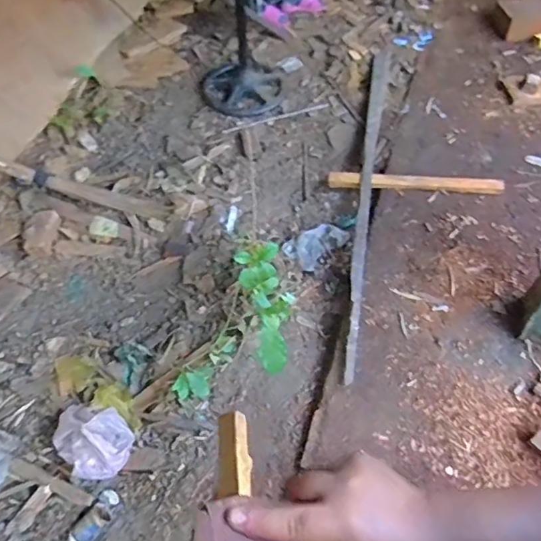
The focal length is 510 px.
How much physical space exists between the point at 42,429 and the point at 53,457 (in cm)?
10.2

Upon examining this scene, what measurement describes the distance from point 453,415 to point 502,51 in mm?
1795

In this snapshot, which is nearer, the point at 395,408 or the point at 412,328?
the point at 395,408

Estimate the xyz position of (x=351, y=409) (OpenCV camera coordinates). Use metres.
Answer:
(0.226, 0.380, 1.401)

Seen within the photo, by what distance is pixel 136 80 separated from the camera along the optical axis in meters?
2.326

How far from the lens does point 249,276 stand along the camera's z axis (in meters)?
1.360

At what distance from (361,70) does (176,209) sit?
1.114 meters

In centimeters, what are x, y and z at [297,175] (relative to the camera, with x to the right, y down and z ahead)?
(11.0, -38.2, 201.1)

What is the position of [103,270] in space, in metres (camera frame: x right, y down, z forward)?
(-0.590, -0.004, 1.878)

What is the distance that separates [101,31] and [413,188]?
5.046 ft

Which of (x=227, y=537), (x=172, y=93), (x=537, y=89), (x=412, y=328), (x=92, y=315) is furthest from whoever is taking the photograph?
(x=172, y=93)

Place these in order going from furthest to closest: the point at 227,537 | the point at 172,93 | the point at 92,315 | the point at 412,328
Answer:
the point at 172,93 > the point at 92,315 > the point at 412,328 > the point at 227,537

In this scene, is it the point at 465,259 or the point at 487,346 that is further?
the point at 465,259

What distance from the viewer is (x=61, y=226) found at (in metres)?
1.951

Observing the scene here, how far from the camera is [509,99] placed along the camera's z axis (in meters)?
2.069

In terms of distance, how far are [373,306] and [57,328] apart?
1041 mm

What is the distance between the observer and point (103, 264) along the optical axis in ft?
6.191

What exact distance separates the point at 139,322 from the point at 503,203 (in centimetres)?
133.9

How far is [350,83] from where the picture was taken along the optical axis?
2.299 meters

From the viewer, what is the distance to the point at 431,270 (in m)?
1.654

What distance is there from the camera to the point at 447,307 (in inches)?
61.51

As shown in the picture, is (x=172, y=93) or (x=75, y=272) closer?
(x=75, y=272)

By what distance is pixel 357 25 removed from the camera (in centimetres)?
262.4
